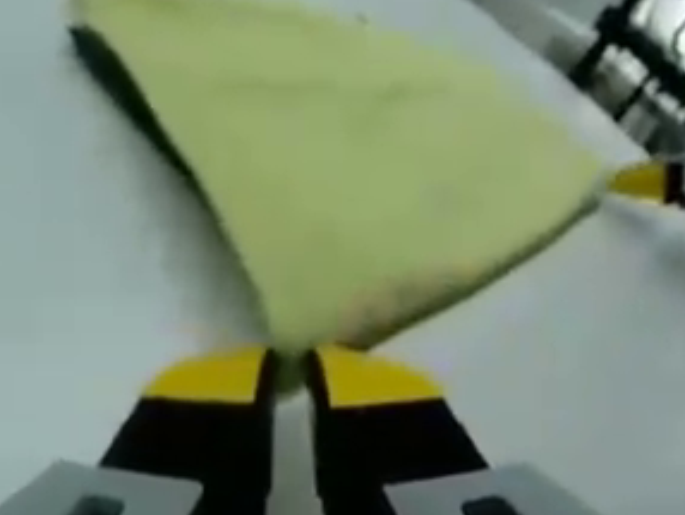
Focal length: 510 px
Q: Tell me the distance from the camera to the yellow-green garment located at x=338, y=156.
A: 21.2 centimeters.
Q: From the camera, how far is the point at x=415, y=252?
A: 19.5 centimeters.
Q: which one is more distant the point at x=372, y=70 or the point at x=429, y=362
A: The point at x=372, y=70.
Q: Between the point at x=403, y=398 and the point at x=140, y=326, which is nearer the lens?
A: The point at x=403, y=398.
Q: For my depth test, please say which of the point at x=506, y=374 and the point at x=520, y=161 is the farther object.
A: The point at x=520, y=161.
